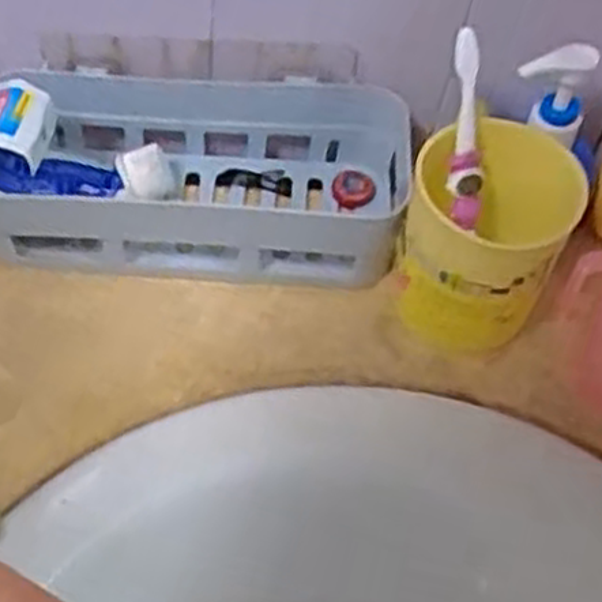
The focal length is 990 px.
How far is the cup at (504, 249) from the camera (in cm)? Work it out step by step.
Edges: (488, 116), (488, 354)
Physical size ~ 12.9 cm
Apparent size = 354 - 116 = 238 px
Depth = focal length * physical size / apparent size = 990 * 12.9 / 238 = 53.7 cm
